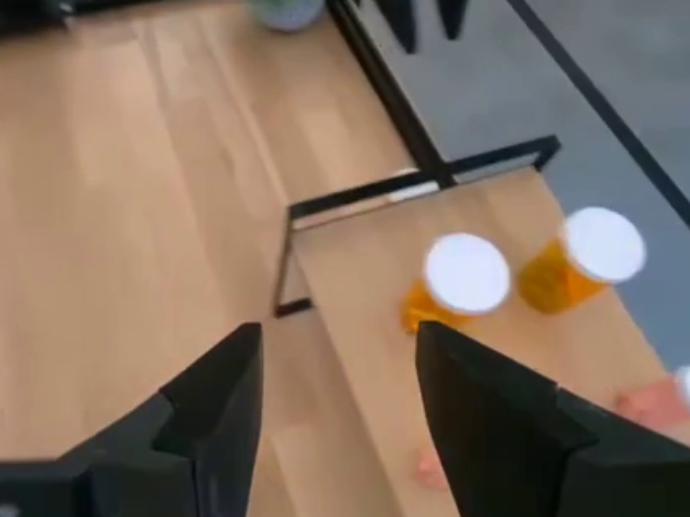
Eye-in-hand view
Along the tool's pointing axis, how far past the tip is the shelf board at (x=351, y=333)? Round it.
I'd say 7 in.
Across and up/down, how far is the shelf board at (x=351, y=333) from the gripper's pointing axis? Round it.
Go 1 in right and 4 in down.
